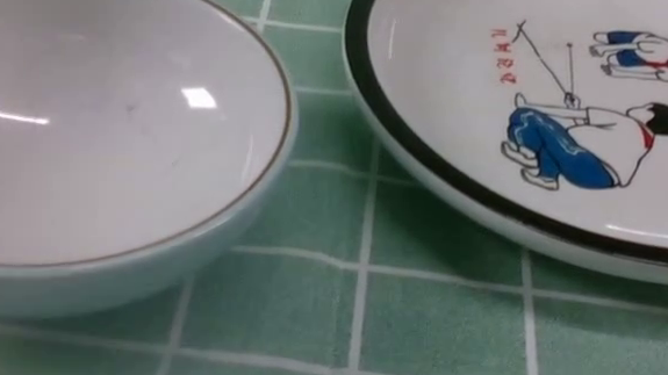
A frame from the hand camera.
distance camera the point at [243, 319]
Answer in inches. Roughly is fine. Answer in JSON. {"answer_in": 11}
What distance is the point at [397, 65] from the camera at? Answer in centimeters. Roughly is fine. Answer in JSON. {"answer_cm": 34}
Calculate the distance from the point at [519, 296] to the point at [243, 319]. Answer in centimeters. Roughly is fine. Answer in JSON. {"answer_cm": 8}
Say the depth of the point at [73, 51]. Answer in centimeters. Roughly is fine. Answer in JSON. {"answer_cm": 32}
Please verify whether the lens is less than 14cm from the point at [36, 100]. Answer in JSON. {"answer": false}
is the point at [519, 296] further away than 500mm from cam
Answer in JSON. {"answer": false}
